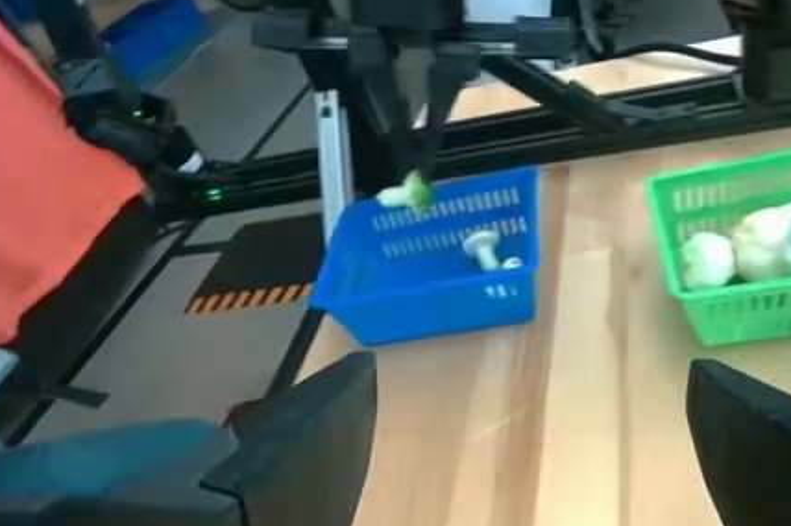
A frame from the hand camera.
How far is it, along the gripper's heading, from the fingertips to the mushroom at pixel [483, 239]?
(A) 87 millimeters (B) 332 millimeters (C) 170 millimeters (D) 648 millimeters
B
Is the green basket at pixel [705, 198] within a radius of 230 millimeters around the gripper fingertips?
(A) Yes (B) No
B
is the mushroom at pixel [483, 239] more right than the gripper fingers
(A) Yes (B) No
B
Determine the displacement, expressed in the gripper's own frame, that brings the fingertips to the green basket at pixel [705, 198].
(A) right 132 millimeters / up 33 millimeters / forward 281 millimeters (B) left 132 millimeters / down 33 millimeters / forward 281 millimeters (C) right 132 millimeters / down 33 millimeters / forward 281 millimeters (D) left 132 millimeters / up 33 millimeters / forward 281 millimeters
C
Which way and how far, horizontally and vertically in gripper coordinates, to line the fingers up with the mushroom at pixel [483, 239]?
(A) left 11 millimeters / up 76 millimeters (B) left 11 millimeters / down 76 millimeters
B
